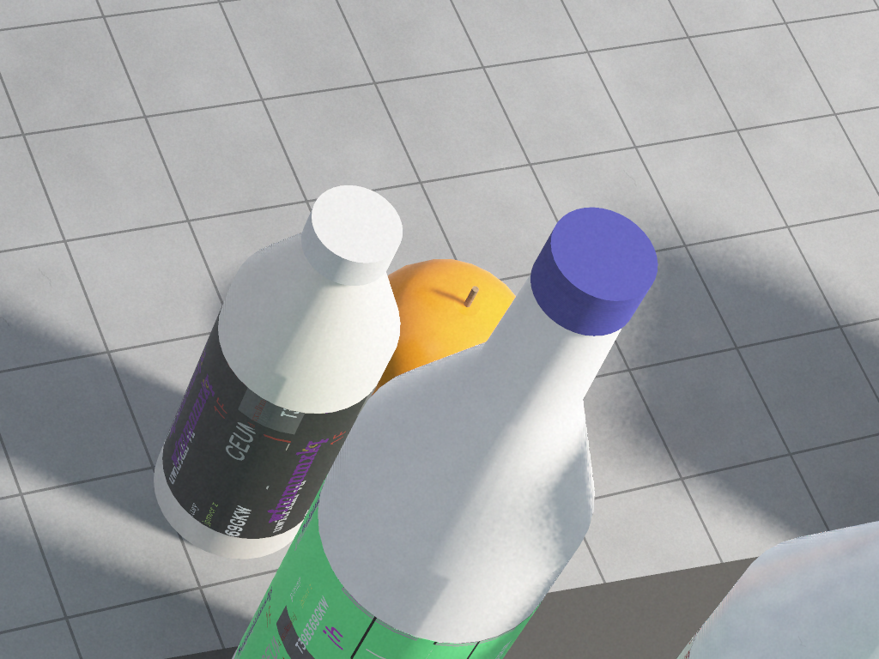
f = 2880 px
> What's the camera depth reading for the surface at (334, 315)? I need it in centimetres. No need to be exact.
93 cm.
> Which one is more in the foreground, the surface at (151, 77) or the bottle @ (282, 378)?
The bottle @ (282, 378).
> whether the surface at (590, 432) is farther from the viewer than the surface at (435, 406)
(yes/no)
Yes.
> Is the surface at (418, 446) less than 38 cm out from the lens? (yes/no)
No.
